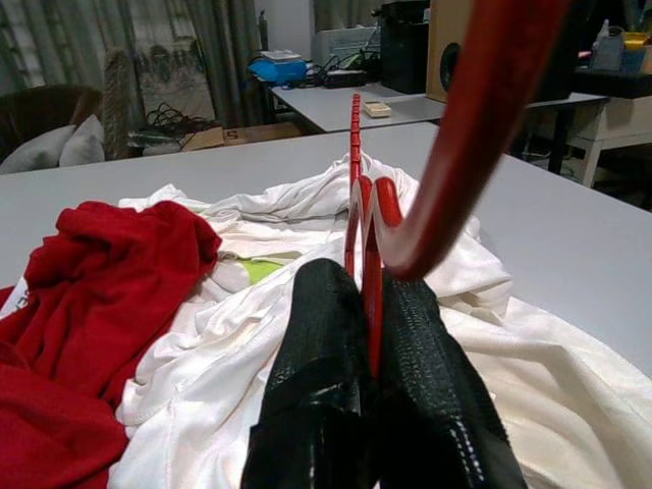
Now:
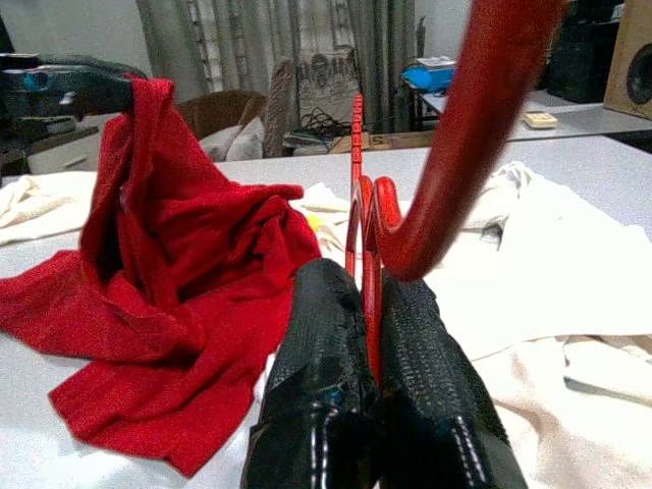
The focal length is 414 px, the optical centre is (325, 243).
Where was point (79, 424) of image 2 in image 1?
out of view
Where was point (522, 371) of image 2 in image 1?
hidden
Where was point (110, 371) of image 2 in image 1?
out of view
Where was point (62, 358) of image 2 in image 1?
out of view
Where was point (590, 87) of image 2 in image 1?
[414, 79]
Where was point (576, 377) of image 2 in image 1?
hidden
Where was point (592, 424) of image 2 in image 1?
hidden
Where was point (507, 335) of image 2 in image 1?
hidden
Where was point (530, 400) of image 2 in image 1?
hidden
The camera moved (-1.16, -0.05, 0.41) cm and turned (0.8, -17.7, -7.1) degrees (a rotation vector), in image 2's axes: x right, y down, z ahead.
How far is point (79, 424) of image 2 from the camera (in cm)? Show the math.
Match in image 1: out of view, so can't triangulate
Estimated depth ≈ 24.2 cm
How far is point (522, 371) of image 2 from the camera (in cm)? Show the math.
Match in image 1: hidden, so can't triangulate
Estimated depth ≈ 19.8 cm
